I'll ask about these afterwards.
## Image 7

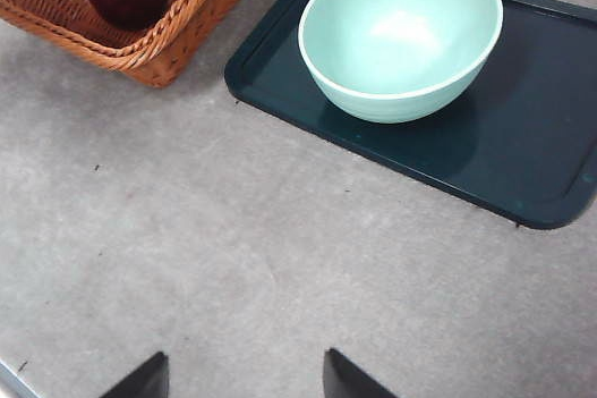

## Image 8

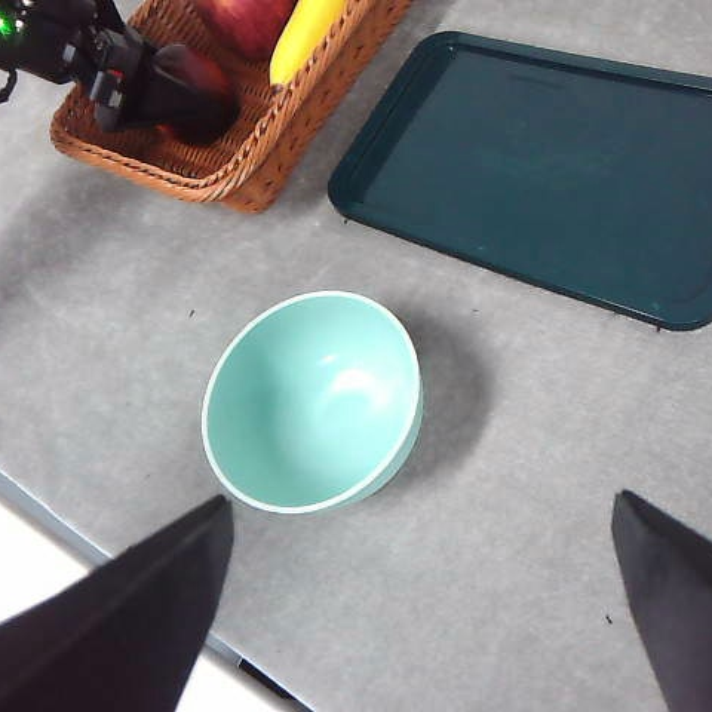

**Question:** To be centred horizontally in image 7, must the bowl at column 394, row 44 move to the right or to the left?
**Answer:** Left

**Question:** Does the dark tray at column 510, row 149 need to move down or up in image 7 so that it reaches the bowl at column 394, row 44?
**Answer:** Up

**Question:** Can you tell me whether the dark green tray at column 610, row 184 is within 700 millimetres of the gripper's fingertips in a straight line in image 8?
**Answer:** Yes

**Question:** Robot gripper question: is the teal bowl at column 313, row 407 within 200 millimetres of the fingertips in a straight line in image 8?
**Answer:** No

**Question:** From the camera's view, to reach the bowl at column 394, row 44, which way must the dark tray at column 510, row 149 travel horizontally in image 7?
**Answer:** Left

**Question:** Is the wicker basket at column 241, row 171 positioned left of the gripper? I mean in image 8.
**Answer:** Yes

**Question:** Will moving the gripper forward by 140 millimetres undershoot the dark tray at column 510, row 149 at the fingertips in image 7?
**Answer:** Yes

